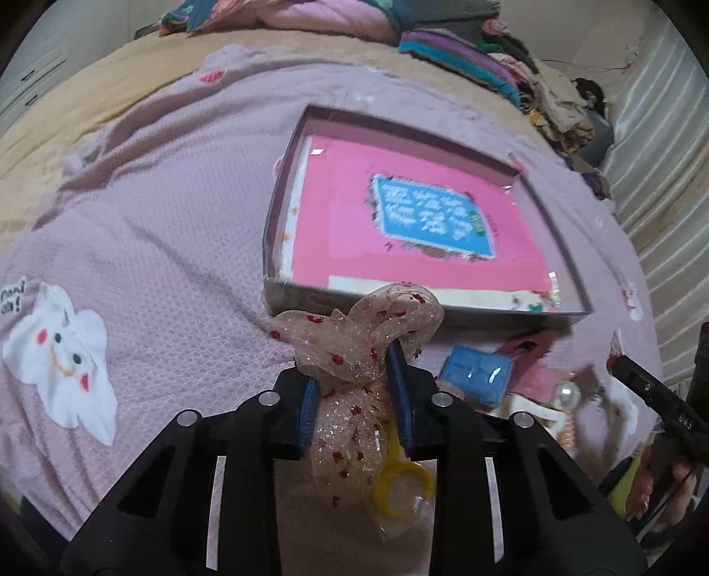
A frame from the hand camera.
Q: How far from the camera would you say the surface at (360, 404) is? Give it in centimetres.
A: Around 10.2 cm.
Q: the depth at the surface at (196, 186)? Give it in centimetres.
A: Around 19.7 cm.
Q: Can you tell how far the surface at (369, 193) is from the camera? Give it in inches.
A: Around 9.5 in.
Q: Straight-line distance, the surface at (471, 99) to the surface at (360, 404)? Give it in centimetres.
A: Around 88.1 cm.
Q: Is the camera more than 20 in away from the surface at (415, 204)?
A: No.
